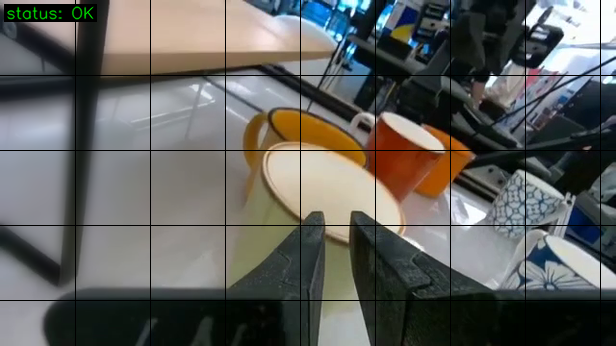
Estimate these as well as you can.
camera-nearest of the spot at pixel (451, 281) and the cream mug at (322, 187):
The spot at pixel (451, 281).
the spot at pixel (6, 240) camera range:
20.0 cm.
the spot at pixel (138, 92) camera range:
43.8 cm.
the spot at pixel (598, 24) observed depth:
376.5 cm.
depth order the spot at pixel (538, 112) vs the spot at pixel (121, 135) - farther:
The spot at pixel (538, 112).
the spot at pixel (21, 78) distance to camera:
33.1 cm.
